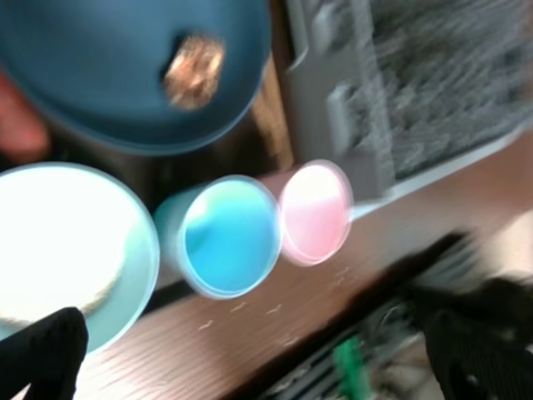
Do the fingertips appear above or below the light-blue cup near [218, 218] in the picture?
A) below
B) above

A

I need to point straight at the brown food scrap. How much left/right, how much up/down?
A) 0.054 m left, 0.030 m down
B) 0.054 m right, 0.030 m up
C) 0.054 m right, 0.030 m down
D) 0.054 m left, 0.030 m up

D

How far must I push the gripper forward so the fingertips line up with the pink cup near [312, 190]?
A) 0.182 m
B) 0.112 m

A

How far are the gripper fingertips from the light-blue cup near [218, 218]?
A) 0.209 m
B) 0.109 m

A

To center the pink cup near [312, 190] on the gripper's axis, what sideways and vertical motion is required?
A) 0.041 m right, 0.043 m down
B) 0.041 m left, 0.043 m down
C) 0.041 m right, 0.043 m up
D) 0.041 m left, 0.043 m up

A

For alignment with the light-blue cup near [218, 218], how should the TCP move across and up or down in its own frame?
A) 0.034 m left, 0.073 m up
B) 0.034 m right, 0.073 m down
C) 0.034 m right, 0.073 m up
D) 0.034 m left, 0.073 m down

D

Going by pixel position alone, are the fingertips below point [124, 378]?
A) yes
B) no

B

